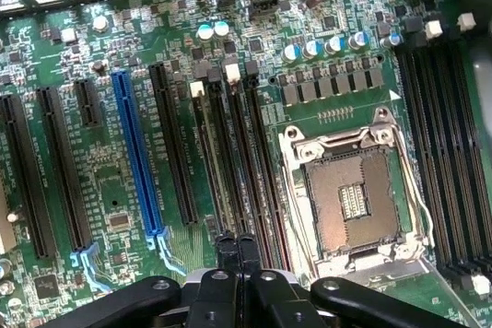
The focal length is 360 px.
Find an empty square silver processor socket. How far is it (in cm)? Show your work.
Location: (355, 198)
Endpoints: (345, 130), (370, 270)
Size in pixels = √((370 - 345)² + (270 - 130)²) = 142 px
Physical size ≈ 8.3 cm
Depth = focal length · physical size / size in pixels = 360 · 8.3 / 142 = 21.0 cm
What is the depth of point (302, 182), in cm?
21.1
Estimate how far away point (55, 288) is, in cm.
20.2
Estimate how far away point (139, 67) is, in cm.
20.4
